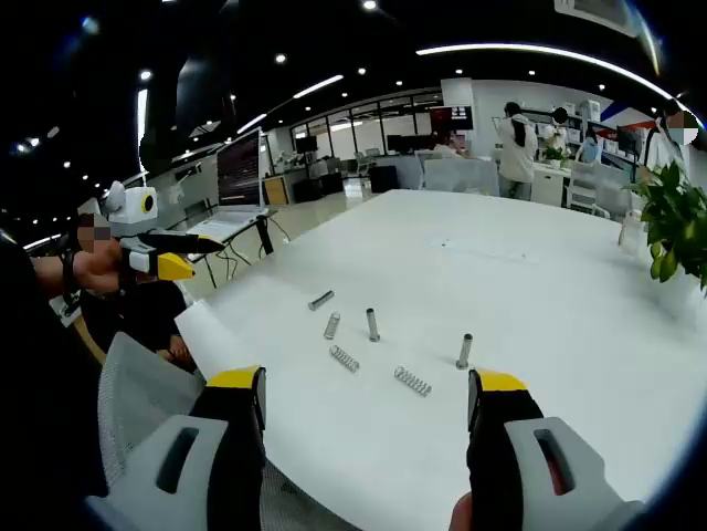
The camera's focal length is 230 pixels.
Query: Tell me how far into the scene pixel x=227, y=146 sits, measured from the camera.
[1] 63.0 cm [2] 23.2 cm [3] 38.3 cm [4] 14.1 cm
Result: 1
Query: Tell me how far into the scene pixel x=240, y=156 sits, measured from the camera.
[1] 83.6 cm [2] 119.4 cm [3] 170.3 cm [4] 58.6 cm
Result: 4
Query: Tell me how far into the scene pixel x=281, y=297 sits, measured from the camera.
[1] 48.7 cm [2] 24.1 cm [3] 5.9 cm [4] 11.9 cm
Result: 1
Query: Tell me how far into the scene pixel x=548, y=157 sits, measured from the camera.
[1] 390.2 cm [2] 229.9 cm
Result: 2
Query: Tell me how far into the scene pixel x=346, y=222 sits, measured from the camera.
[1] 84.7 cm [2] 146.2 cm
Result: 1
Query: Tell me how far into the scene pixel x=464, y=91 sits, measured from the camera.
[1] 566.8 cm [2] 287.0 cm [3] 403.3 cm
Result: 3
